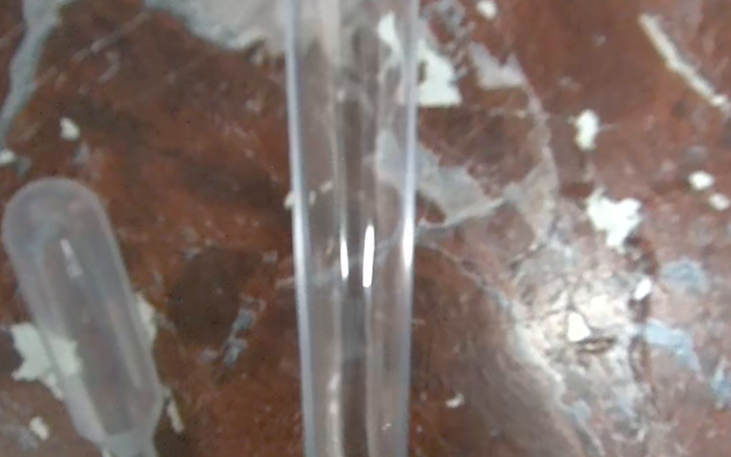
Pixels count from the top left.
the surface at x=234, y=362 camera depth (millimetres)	84
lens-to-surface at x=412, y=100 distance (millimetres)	76
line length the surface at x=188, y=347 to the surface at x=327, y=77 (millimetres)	41
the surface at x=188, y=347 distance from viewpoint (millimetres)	84
